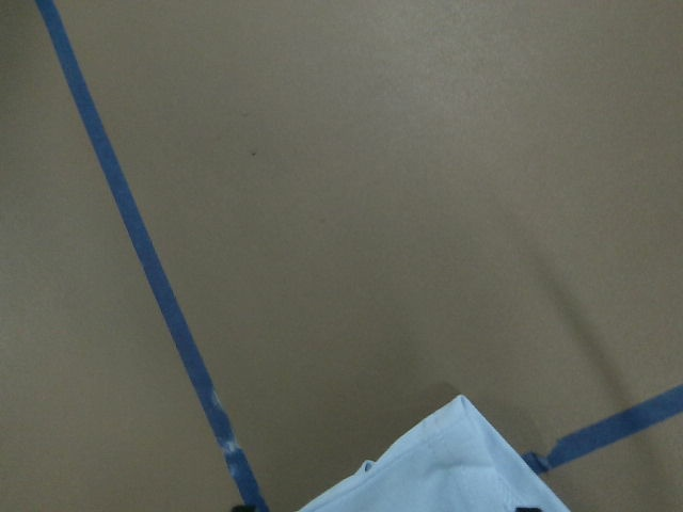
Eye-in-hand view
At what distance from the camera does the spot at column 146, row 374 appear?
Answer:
It's 25.1 cm away.
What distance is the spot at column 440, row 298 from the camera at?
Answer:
Close to 22.5 cm.
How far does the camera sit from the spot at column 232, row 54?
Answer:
The spot at column 232, row 54 sits about 26.0 cm away.
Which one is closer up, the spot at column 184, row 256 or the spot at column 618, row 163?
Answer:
The closer one is the spot at column 618, row 163.
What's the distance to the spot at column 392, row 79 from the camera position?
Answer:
Depth: 24.0 cm.
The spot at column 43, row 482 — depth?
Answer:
Somewhere near 25.7 cm.
